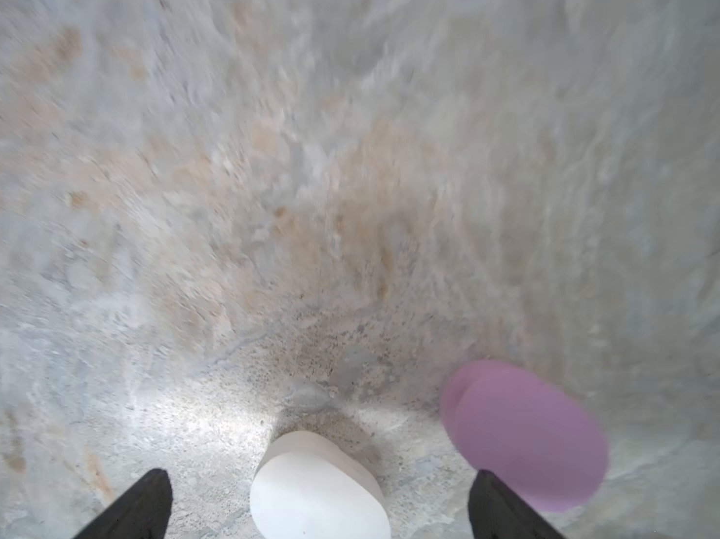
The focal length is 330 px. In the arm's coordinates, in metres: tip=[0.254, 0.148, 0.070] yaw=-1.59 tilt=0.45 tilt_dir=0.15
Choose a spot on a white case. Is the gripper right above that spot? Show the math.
White case: at (319, 509)
Going straight down, the gripper lands at: (319, 417)
Gap right in the image ~ 0.001 m
Gap up in the image ~ -0.030 m
Image right, in the arm's axes = (cos(yaw), sin(yaw)) = (cos(-1.59), sin(-1.59)) = (-0.019, -1.000)
Image up, in the arm's axes = (-sin(yaw), cos(yaw)) = (1.000, -0.019)
Move = gap right * image right + gap up * image up = 0.001 * (-0.019, -1.000) + (-0.030) * (1.000, -0.019) = (-0.030, 0.000) m
Target = tip + move = (0.254, 0.148) + (-0.030, 0.000) = (0.224, 0.148) m
Distance to move = sqrt((-0.030)**2 + 0.000**2) = 0.030 m
Lined up (within 0.02 m)? 0.030 >= 0.02, so no
